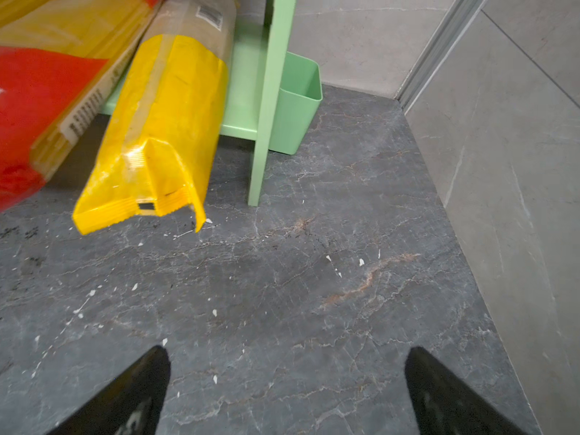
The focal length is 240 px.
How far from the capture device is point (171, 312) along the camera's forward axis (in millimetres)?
248

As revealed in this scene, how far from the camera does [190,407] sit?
0.216m

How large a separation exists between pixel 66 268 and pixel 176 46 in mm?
225

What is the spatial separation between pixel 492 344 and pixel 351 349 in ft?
0.658

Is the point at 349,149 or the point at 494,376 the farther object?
the point at 349,149

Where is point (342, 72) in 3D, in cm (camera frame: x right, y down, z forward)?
(11.6, -30.1, 54.4)

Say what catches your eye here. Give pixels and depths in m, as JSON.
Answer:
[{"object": "red bag", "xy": [1, 124], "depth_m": 0.133}, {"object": "yellow bag", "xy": [160, 124], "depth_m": 0.145}, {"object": "green cup", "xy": [295, 105], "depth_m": 0.311}]

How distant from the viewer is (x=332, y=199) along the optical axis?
1.220 feet

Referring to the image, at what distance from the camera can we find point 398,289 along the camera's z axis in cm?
32.3

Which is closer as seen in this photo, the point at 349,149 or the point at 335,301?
the point at 335,301

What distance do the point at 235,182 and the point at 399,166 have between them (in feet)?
0.990

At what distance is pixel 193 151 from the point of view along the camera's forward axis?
151 mm

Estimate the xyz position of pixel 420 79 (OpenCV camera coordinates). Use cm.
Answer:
(29.1, -28.7, 54.0)

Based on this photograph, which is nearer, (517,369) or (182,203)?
(182,203)

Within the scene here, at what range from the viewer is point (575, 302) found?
310 mm

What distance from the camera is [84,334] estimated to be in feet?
0.732

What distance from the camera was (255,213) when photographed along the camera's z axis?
32.7 centimetres

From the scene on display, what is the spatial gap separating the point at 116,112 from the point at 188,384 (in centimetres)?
21.7
